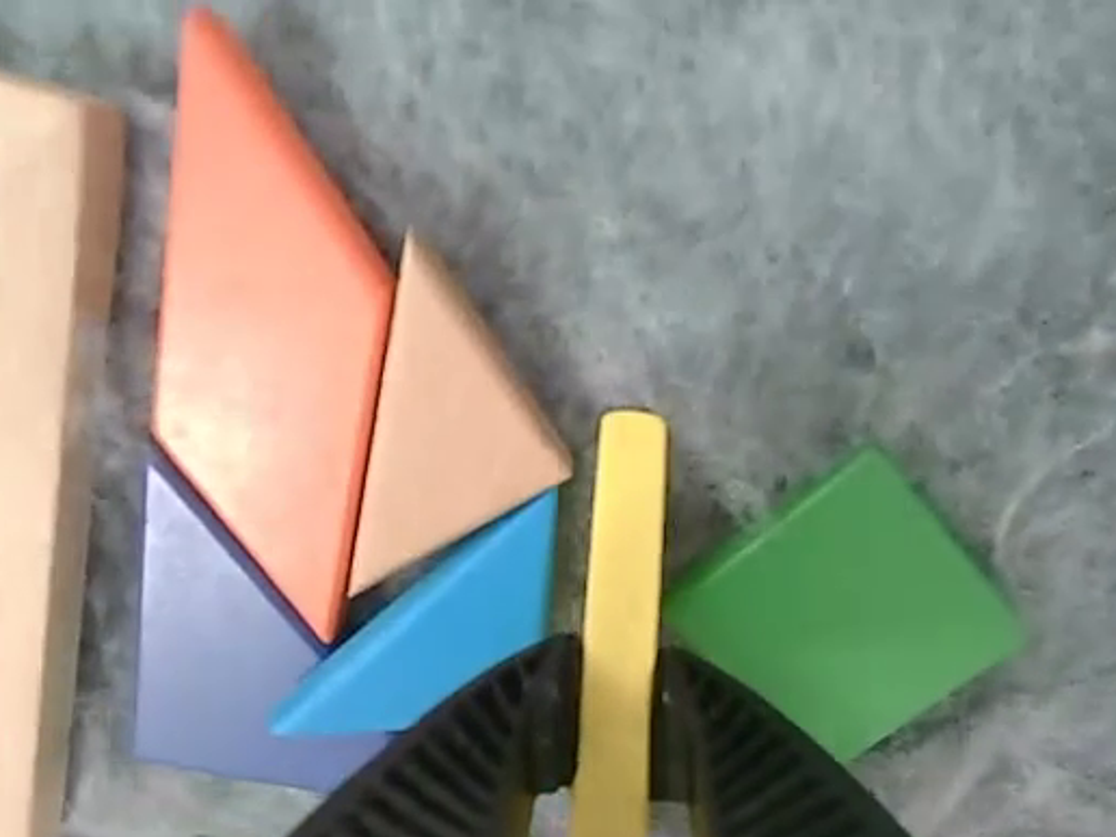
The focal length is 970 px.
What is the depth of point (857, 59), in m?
0.112
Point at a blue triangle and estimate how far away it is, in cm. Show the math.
Location: (437, 641)
Edges: (281, 734), (552, 557)
Size in the image = √((552 − 281)² + (734 − 557)²) = 324 px
True size ≈ 4.5 cm
Distance = focal length × true size / size in the image = 970 × 4.5 / 324 = 13.5 cm
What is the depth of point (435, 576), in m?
0.128
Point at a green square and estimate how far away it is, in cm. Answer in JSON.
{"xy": [844, 604], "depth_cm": 13.0}
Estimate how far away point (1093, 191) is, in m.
0.117
